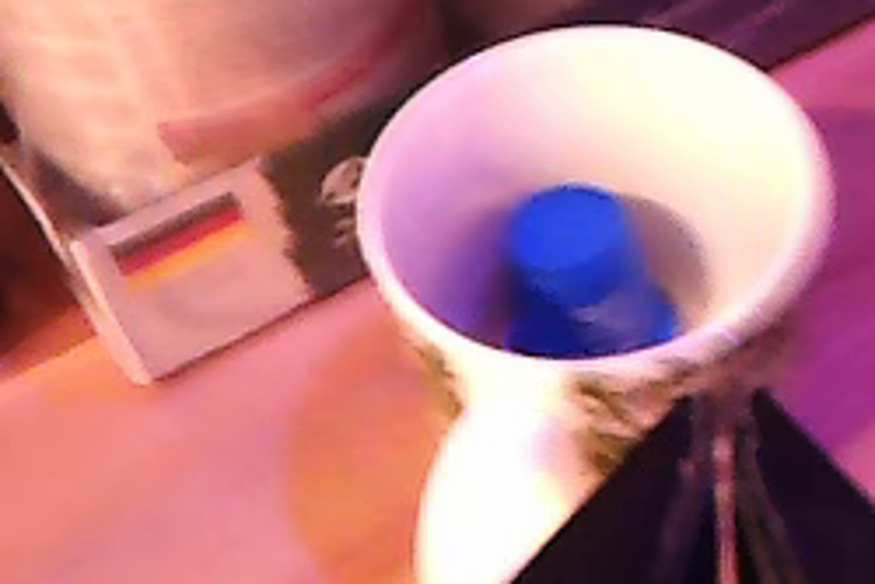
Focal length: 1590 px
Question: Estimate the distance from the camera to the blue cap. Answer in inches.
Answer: 12.2 inches.

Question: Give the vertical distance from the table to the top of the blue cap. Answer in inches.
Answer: 2.1 inches.

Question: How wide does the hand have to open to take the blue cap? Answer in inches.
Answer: 1.0 inches.

